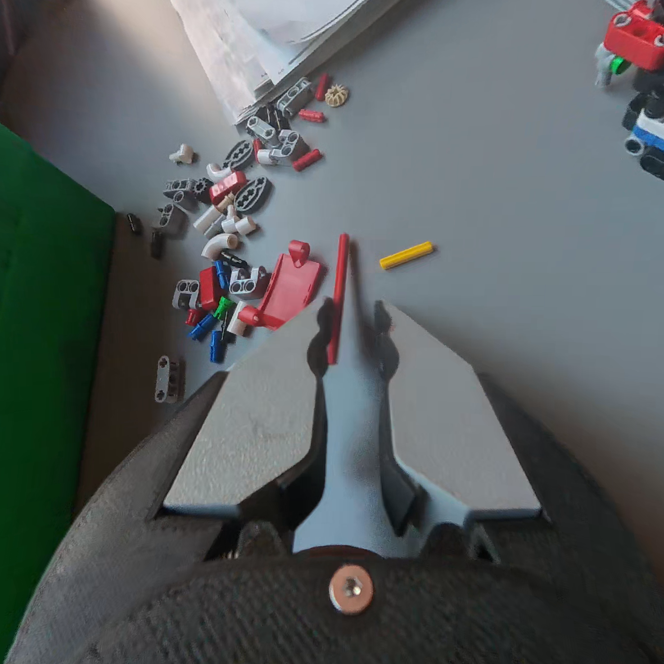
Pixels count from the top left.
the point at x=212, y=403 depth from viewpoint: 8.7 cm
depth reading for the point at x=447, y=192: 15.8 cm
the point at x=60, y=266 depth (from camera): 20.8 cm
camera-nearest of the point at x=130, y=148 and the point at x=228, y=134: the point at x=228, y=134
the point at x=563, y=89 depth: 14.8 cm
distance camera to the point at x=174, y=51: 27.2 cm
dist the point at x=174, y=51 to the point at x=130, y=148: 8.0 cm
